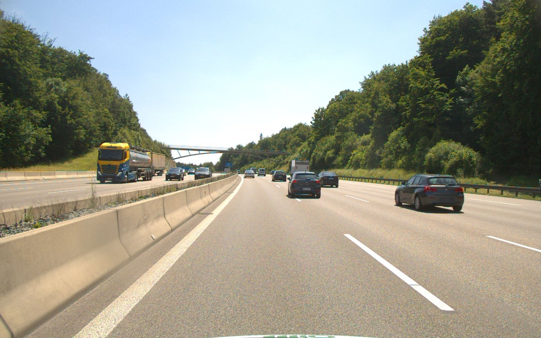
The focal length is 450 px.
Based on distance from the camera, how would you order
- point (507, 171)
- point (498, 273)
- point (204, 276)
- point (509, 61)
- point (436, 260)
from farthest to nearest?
point (507, 171), point (509, 61), point (436, 260), point (498, 273), point (204, 276)

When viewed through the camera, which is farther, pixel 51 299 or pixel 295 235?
pixel 295 235

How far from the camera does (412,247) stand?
9287 millimetres

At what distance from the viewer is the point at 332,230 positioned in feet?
38.6

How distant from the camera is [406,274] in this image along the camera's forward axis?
6771mm

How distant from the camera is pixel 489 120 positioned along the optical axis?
56.1 m

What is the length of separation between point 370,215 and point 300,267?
928 cm

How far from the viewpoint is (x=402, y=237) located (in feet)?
35.1

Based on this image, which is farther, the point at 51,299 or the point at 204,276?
the point at 204,276

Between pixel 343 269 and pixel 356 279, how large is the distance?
24.9 inches

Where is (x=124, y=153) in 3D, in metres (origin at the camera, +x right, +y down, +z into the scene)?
(-14.87, -1.24, 45.08)

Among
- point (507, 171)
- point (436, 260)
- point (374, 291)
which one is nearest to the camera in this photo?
point (374, 291)

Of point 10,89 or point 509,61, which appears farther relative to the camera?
point 10,89

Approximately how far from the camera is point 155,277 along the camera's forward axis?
636 cm

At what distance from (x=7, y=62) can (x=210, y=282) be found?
7959 cm

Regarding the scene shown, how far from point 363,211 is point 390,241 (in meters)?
7.26

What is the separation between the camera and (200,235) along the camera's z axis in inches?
411

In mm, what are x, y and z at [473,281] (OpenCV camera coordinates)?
(2774, 1540, 6361)

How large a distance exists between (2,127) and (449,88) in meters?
68.9

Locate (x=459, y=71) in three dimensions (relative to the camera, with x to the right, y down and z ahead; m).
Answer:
(29.83, -14.60, 73.67)

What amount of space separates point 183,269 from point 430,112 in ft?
225

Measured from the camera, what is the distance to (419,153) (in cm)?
6496

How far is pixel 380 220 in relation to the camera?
14.3 m
